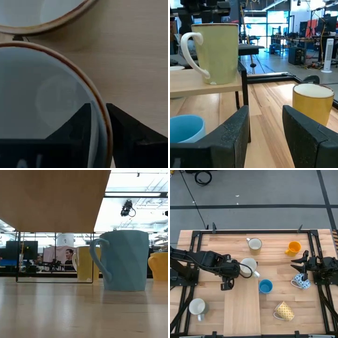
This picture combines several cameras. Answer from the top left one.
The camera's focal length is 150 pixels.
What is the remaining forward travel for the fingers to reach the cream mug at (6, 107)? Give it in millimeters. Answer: 21 millimeters from the fingertips.
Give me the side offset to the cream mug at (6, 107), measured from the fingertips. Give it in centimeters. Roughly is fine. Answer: Approximately 8 centimeters to the left.
